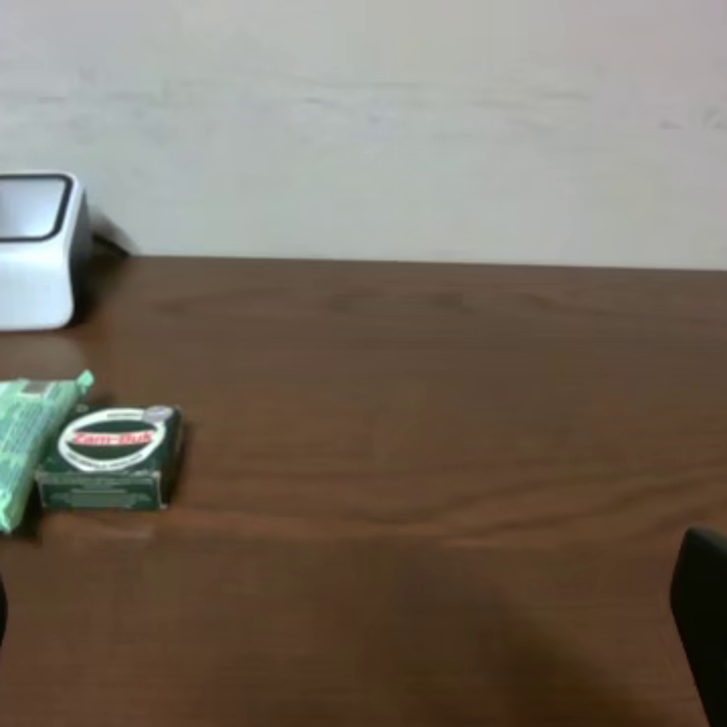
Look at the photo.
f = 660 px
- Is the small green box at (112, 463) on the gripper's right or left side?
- Left.
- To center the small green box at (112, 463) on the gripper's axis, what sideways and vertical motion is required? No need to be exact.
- 11 cm left, 11 cm down.
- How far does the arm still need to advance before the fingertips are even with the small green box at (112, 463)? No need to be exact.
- 20 cm.
